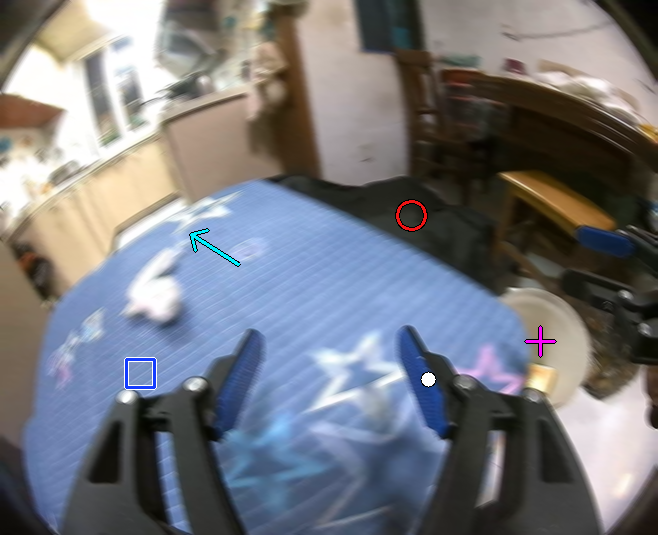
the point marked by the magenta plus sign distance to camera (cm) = 40.5
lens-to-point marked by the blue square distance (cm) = 17.3
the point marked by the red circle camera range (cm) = 89.1
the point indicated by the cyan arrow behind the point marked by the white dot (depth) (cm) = 27.9
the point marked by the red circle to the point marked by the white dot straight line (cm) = 89.0
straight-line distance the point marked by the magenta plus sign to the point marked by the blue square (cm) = 69.1
